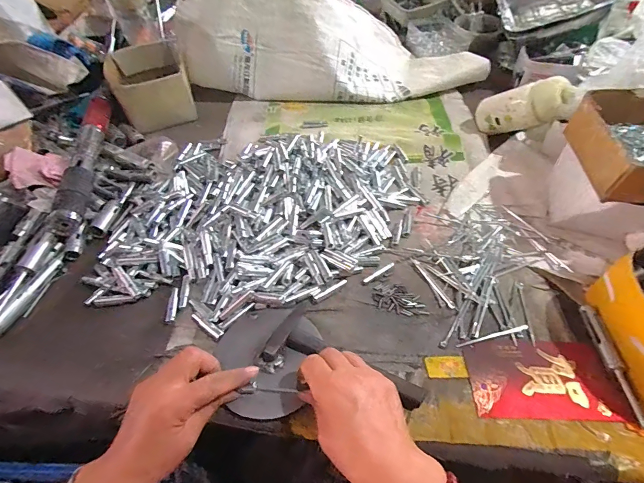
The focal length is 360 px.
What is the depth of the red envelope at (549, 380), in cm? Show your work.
Edge pixels: (463, 350), (636, 421)
Physical size: about 20.5 cm
Size in pixels = sqrt((636 - 463)^2 + (421 - 350)^2) = 187 px
Depth = focal length * physical size / size in pixels = 360 * 20.5 / 187 = 39.5 cm
